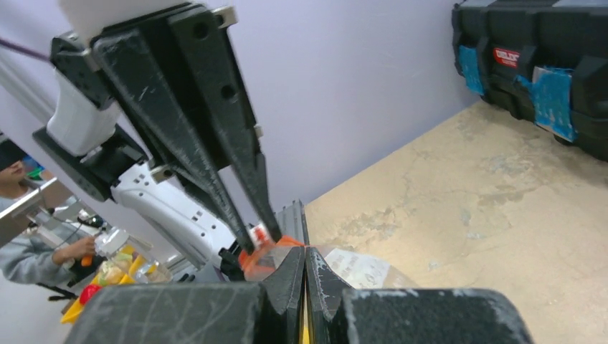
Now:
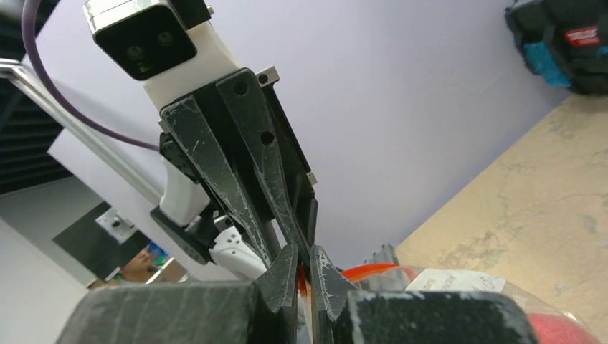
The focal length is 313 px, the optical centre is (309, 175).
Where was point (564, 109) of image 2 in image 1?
[472, 111]
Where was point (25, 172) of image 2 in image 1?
out of view
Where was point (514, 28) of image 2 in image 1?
[456, 25]
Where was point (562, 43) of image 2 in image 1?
[489, 56]
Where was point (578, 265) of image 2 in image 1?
[449, 249]
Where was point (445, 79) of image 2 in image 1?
[386, 57]
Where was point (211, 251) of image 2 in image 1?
[113, 189]
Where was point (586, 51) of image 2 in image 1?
[505, 71]
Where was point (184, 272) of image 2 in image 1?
[70, 194]
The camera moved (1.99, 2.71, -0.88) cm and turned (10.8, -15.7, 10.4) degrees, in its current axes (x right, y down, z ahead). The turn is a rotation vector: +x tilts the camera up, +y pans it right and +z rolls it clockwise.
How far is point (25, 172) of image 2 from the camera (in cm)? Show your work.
In image 1: out of view, so can't triangulate
Depth ~ 307.9 cm
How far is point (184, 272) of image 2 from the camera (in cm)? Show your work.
In image 1: (70, 194)
Lens distortion: small
Without the rotation = (70, 194) rotated by (-10.8, 15.7, -10.4) degrees = (189, 279)
Parallax in y = 279 - 272 = 7 px, too small to triangulate
Depth ~ 121.5 cm
